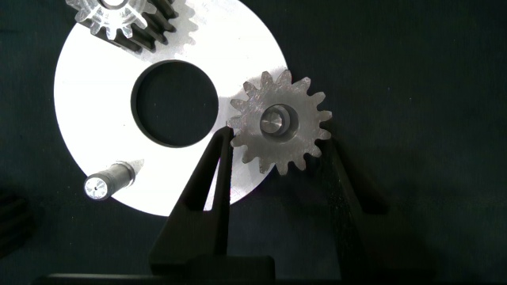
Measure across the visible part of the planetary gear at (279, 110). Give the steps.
Real span ≈ 3.9 cm
Opposite edges: (277, 168), (281, 73)
Apparent span = √((281 − 277)² + (168 − 73)²) = 95 px
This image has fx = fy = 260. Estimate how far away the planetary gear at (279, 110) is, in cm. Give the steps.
Distance = focal length × real span ÷ apparent span = 260 × 3.9 ÷ 95 = 10.7 cm
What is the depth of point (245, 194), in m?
0.156
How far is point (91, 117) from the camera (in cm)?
14.6
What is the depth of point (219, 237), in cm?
7.5
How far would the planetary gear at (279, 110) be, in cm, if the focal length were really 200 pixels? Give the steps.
Distance = focal length × real span ÷ apparent span = 200 × 3.9 ÷ 95 = 8.2 cm
